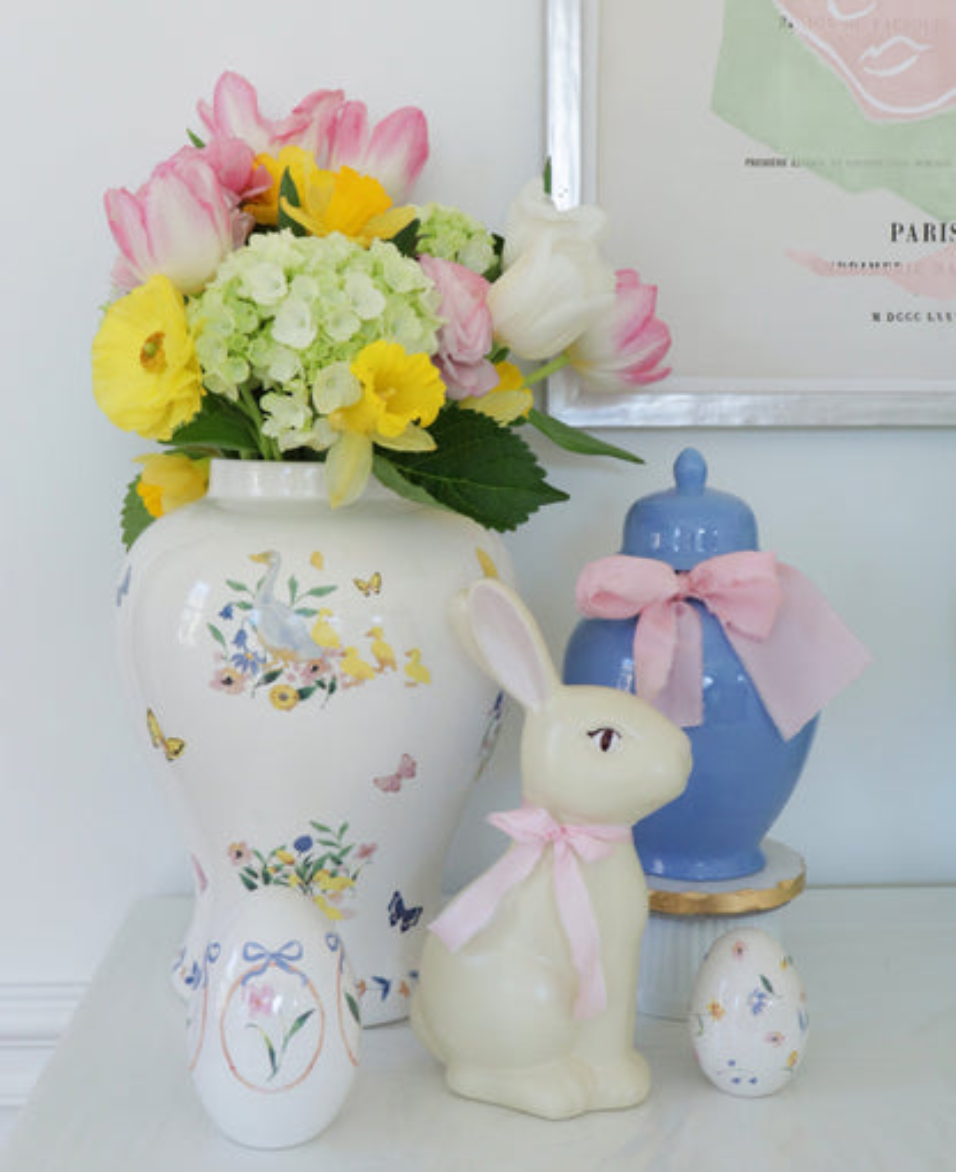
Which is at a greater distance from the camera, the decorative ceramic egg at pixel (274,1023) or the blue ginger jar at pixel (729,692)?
the blue ginger jar
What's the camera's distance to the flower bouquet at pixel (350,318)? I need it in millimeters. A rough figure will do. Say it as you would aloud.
one thousand eighty millimetres
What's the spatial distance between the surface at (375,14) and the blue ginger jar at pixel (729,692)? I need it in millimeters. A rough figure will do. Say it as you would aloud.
five hundred ten millimetres
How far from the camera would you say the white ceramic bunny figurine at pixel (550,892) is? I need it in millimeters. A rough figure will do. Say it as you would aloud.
one thousand sixty-one millimetres
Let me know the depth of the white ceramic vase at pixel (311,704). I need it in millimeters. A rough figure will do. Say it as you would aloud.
one thousand ninety-six millimetres
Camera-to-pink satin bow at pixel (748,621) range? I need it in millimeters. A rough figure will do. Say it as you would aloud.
one thousand one hundred fifty-five millimetres
